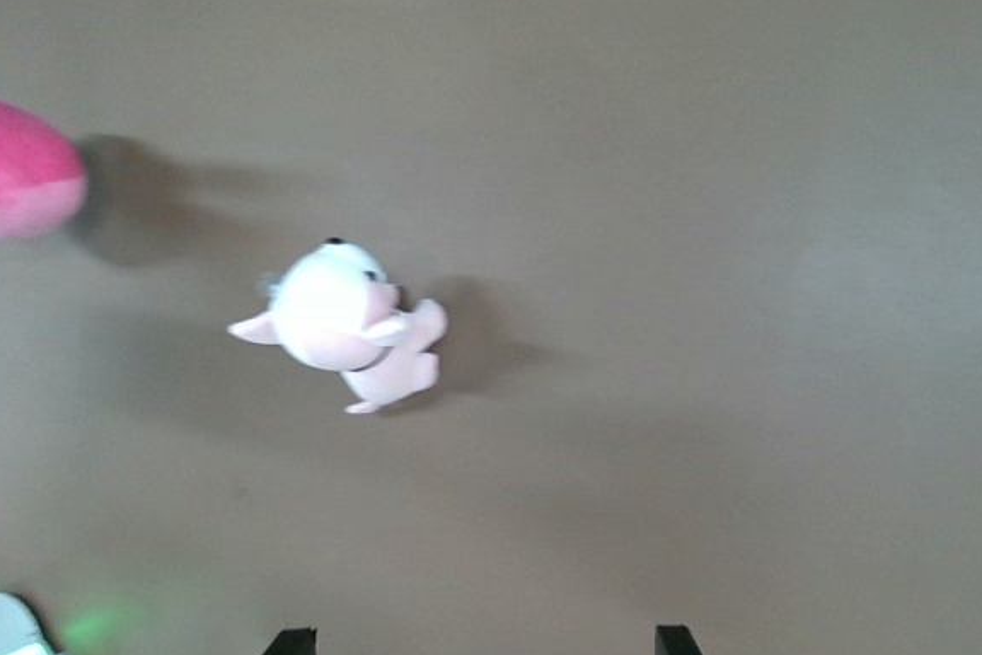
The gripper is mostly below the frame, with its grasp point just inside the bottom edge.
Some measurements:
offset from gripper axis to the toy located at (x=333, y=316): Left by 149 millimetres, up by 87 millimetres
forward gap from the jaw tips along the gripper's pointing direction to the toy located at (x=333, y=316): 403 millimetres
